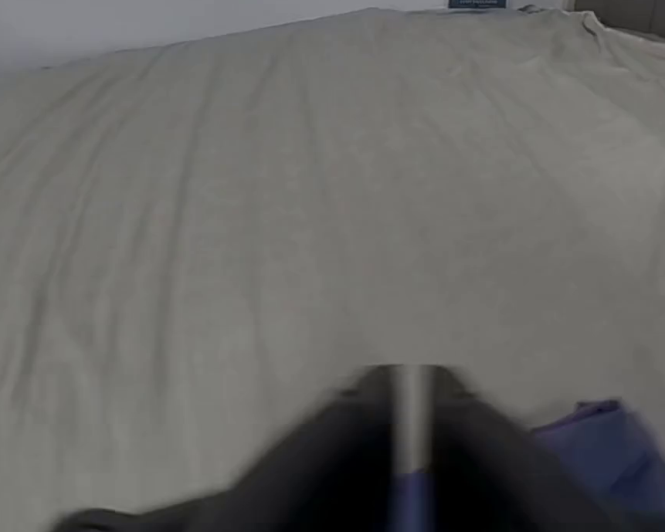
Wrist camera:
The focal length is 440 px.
**the camera and the surface at <656, 350> less than 600 mm apart? (yes/no)**
Yes

**Need depth of the surface at <266, 503> from the camera.**
66 mm

**Who's closer to the camera, the surface at <509, 104> or the surface at <575, 205>?**
The surface at <575, 205>

**What's nearer the camera in this picture, the surface at <533, 344> or the surface at <174, 144>?**
The surface at <533, 344>

**Between the surface at <575, 205> and the surface at <533, 344>, how far is it?**
178 mm

**How far back from the lens is the surface at <327, 381>?**
292 mm

**For the log: distance between the surface at <509, 104> and the surface at <266, 503>?**
591 mm

